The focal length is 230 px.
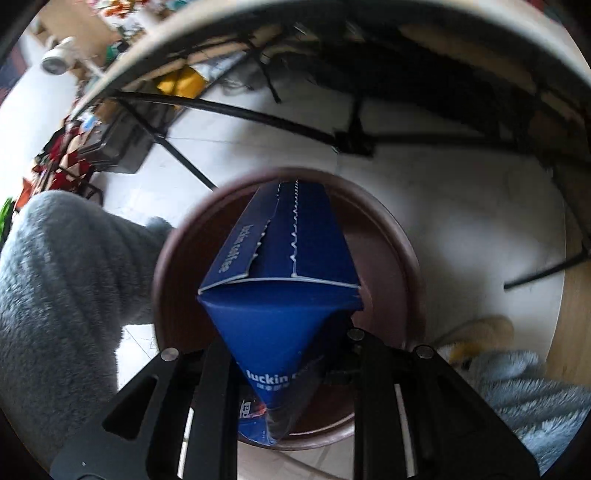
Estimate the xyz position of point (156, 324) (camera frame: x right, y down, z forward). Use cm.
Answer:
(-14.4, 9.1, 19.1)

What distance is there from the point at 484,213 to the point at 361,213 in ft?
1.611

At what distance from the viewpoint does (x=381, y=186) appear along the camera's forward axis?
1.736 feet

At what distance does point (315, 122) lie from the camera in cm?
65.0

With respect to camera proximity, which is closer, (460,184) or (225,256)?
(225,256)

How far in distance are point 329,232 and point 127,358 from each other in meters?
1.017

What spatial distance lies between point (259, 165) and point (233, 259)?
0.627 metres

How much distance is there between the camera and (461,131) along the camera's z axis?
0.504 metres

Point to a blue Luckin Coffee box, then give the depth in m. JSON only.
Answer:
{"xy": [284, 266], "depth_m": 0.065}

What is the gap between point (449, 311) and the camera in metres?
0.402

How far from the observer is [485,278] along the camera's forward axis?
0.388 meters

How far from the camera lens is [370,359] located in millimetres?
65

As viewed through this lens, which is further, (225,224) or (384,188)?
(384,188)

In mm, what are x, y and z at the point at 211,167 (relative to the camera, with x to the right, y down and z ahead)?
(-290, -238, 714)

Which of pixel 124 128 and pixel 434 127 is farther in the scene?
pixel 124 128

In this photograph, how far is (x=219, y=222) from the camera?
23.6cm

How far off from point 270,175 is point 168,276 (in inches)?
5.81

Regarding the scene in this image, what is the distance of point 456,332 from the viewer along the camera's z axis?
1.237 ft
